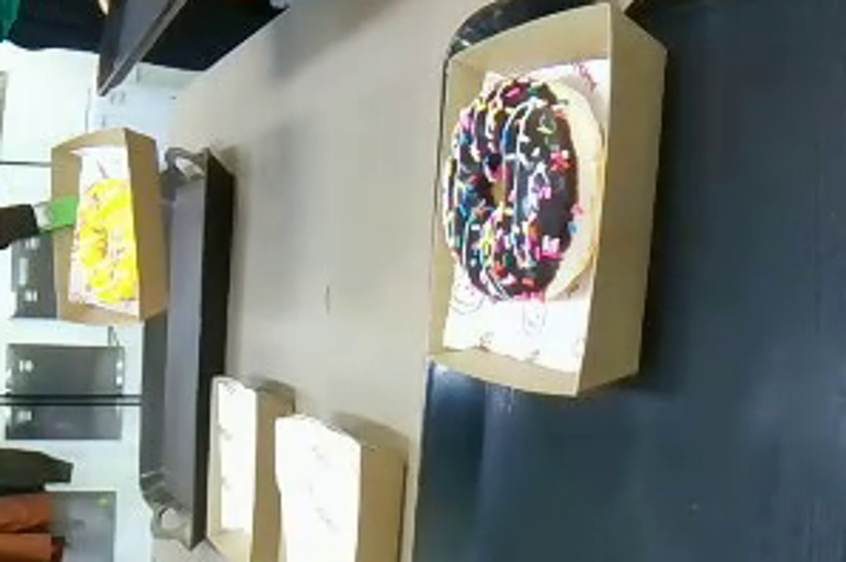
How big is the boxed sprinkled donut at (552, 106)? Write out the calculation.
Physical size: about 15.0 cm
Edges: (531, 389), (559, 15)
Size in the image = sqrt((559 - 531)^2 + (389 - 15)^2) = 375 px
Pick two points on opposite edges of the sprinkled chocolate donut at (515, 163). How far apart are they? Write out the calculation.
Physical size: about 9.0 cm
Edges: (512, 78), (512, 299)
Size in the image = 299 - 78 = 221 px
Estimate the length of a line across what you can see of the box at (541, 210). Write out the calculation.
Physical size: about 15.2 cm
Edges: (525, 391), (560, 15)
Size in the image = sqrt((560 - 525)^2 + (391 - 15)^2) = 378 px
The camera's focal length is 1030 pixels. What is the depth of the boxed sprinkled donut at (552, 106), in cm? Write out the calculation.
Depth = focal length * physical size / size in the image = 1030 * 15.0 / 375 = 41.2 cm
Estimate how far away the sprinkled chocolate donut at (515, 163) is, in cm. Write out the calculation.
Depth = focal length * physical size / size in the image = 1030 * 9.0 / 221 = 41.9 cm
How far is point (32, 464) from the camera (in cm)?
415.1
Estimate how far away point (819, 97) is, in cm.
29.4
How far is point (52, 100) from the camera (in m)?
4.049
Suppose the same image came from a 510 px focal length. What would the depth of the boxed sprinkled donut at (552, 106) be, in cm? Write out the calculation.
Depth = focal length * physical size / size in the image = 510 * 15.0 / 375 = 20.4 cm
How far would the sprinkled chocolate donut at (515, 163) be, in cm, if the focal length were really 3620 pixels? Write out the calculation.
Depth = focal length * physical size / size in the image = 3620 * 9.0 / 221 = 147.4 cm
